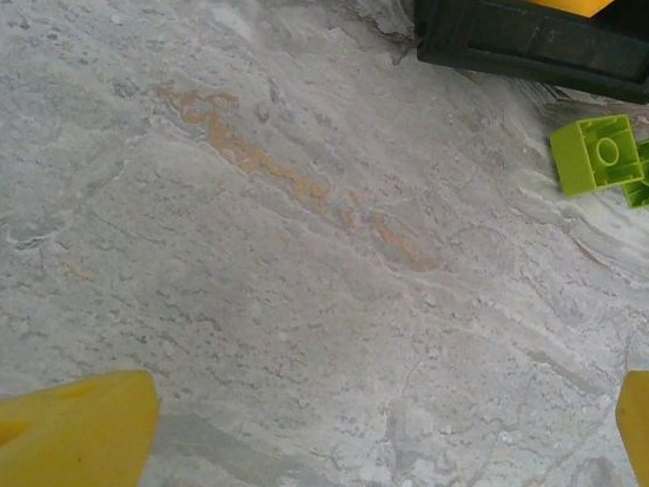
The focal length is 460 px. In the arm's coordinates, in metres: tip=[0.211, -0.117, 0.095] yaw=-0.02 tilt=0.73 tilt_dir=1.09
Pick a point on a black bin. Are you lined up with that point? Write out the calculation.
Black bin: pixel (551, 39)
Where the gripper would land if lowered straight down: (303, 359)
Gap right in the image ~ 0.088 m
Gap up in the image ~ 0.124 m
Image right, in the arm's axes = (cos(yaw), sin(yaw)) = (cos(-0.02), sin(-0.02)) = (1.000, -0.020)
Image up, in the arm's axes = (-sin(yaw), cos(yaw)) = (0.020, 1.000)
Move = gap right * image right + gap up * image up = 0.088 * (1.000, -0.020) + 0.124 * (0.020, 1.000) = (0.090, 0.122) m
New position = tip + move = (0.211, -0.117) + (0.090, 0.122) = (0.301, 0.005) m
Length of the move = sqrt(0.090**2 + 0.122**2) = 0.152 m
Lined up (within 0.02 m)? 0.152 >= 0.02, so no
